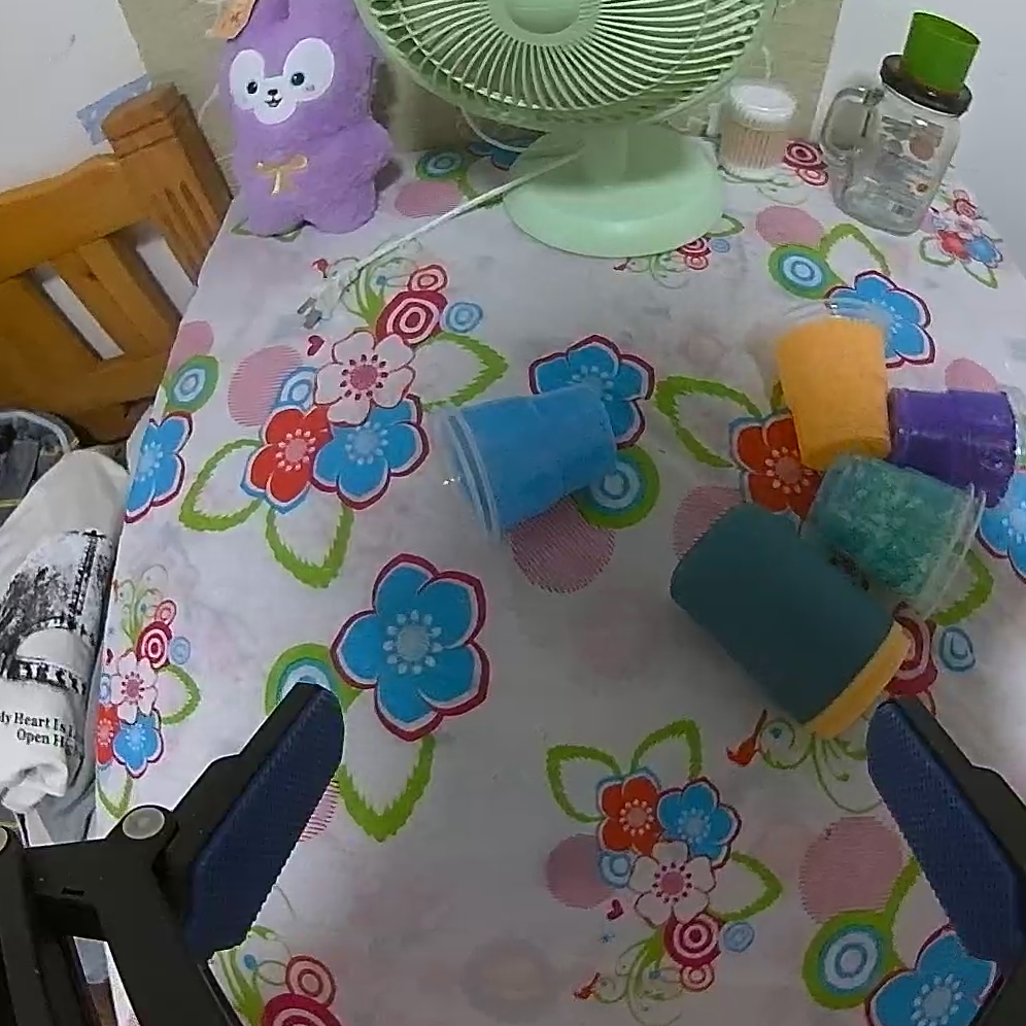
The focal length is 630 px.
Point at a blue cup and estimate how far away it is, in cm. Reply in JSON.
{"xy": [533, 454], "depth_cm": 29.5}
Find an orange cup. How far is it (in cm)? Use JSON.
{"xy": [836, 392], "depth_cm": 32.1}
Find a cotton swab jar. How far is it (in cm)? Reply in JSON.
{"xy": [759, 130], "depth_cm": 42.7}
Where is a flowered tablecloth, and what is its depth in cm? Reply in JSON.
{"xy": [491, 975], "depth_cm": 24.2}
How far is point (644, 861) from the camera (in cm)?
26.8
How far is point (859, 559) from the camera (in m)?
0.300
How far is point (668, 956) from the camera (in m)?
0.247
